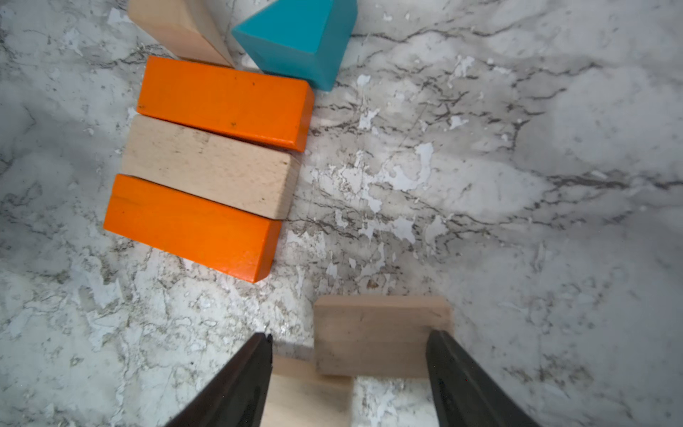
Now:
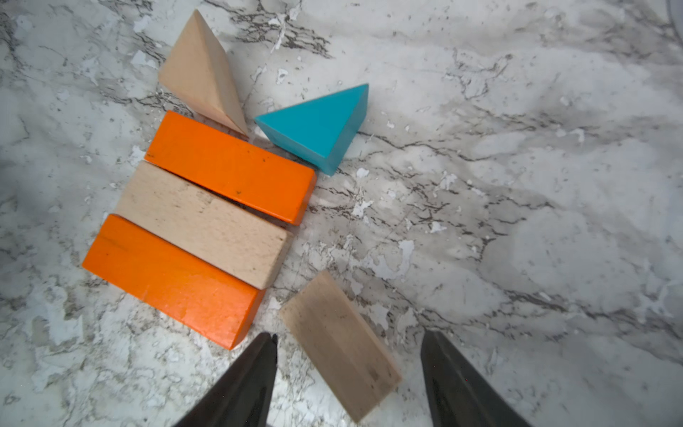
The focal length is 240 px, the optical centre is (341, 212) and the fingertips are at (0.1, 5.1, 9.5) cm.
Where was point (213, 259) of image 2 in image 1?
[222, 198]
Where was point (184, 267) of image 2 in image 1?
[196, 210]
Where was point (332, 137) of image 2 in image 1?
[318, 30]
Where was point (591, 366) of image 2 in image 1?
[665, 244]
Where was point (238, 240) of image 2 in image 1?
[242, 172]
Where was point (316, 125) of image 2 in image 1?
[296, 20]
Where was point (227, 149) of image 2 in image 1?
[214, 82]
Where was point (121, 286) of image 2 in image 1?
[142, 240]
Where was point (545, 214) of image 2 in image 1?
[591, 77]
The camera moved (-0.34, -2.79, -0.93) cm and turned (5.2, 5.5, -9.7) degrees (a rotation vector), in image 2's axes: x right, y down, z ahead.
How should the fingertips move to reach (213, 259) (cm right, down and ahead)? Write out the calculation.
Match in image 1: (222, 198)
Lens distortion: small
With the camera's turn undone = (222, 198) rotated by (-5.2, -5.5, 9.7) degrees = (195, 197)
Shift in y = 197 - 259 = -62 px
Pixels from centre = 197 - 212 = -15 px
Depth = (focal length * move down - pixels from centre * move ahead) / shift = (240 * (-2.79) - (-15) * (-0.93)) / (-62) = (-669.6 - 13.95) / (-62) = -683.55 / (-62) = 11.0 cm
Right of the camera ~ -5.8 cm
Down from the camera ~ 2.0 cm
From the fingertips = (right, down, depth) - fingertips = (-5.8, 2.0, 11.0) - (0.1, 5.1, 9.5) = (-5.9, -3.1, 1.5) cm
Between the fingers? no
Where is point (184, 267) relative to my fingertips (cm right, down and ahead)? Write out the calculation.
Match in image 1: (196, 210)
Lens distortion: small
With the camera's turn undone = (196, 210) rotated by (-5.2, -5.5, 9.7) degrees = (164, 204)
Shift in y = 204 - 267 = -63 px
Pixels from centre = 204 - 212 = -8 px
Depth = (focal length * move down - pixels from centre * move ahead) / shift = (240 * (-2.79) - (-8) * (-0.93)) / (-63) = (-669.6 - 7.44) / (-63) = -677.04 / (-63) = 10.7 cm
Right of the camera ~ -7.0 cm
Down from the camera ~ 2.3 cm
From the fingertips = (right, down, depth) - fingertips = (-7.0, 2.3, 10.7) - (0.1, 5.1, 9.5) = (-7.1, -2.8, 1.2) cm
Between the fingers? no
